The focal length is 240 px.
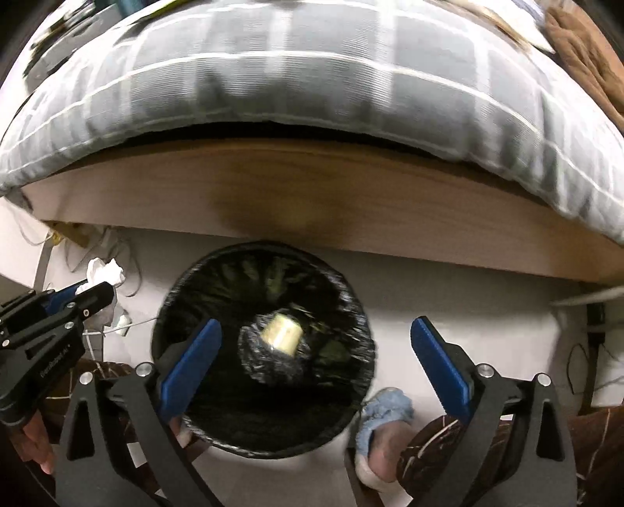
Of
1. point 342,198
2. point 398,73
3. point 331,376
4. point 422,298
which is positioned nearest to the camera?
point 398,73

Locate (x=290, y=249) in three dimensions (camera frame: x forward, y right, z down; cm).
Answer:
(29.7, -3.4, -0.6)

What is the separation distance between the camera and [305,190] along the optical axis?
194mm

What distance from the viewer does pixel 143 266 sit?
0.55 metres

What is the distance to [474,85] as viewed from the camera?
0.243 feet

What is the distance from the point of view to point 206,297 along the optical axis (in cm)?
33.4

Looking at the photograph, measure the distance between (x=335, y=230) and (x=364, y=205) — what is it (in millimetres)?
62

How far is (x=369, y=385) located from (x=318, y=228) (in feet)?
0.62

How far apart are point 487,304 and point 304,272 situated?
1.737 feet

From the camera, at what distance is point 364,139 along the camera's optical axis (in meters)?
0.14

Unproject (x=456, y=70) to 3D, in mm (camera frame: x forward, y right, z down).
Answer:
(73, 65, -86)

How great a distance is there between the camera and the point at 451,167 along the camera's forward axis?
0.468 feet

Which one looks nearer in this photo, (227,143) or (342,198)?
(227,143)

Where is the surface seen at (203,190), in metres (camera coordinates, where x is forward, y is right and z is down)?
(0.206, -0.109, -0.061)

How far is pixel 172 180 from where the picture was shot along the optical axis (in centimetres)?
19.0

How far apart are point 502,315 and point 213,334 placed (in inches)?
27.91

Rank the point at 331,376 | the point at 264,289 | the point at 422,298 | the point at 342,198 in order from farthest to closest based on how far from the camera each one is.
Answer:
the point at 422,298 > the point at 264,289 > the point at 331,376 > the point at 342,198

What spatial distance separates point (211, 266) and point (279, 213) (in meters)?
0.14

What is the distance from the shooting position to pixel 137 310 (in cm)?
50.8

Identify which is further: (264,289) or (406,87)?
(264,289)

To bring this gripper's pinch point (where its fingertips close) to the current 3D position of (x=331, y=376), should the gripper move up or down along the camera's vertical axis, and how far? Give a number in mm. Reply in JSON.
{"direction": "down", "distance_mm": 133}

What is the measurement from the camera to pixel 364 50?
0.08m

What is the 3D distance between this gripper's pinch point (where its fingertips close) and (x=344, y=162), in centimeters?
10.5

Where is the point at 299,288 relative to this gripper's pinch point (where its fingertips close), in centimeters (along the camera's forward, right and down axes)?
(22.5, -2.8, 1.3)

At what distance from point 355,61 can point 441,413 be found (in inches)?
25.81

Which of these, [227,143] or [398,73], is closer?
[398,73]

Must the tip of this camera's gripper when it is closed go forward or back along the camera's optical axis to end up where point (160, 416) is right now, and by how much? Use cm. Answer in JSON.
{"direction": "back", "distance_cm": 8.1}
